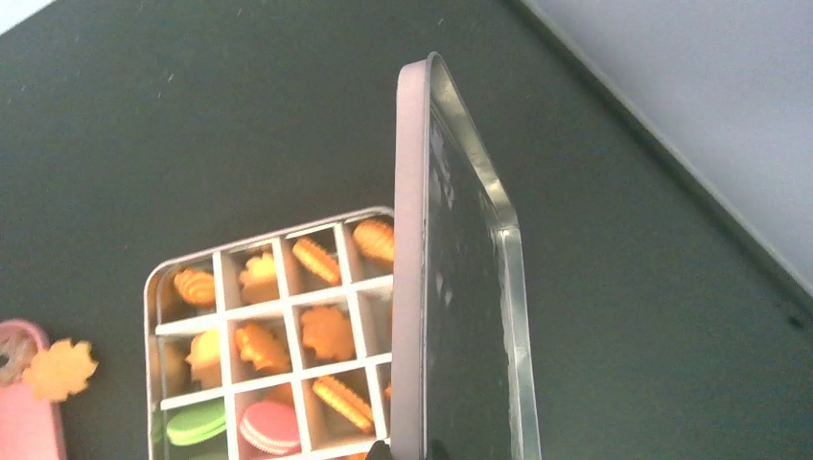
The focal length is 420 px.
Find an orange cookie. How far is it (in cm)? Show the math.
Position in the image: (326, 325)
Endpoints: (325, 306), (329, 358)
Size in the image = √((329 − 325)² + (358 − 306)²) = 52 px
Actual size ≈ 3.2 cm
Distance from the camera = focal length × actual size ÷ size in the image = 420 × 3.2 ÷ 52 = 25.8 cm
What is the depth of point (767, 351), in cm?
26.0
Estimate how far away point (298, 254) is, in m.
0.269
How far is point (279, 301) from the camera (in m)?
0.258
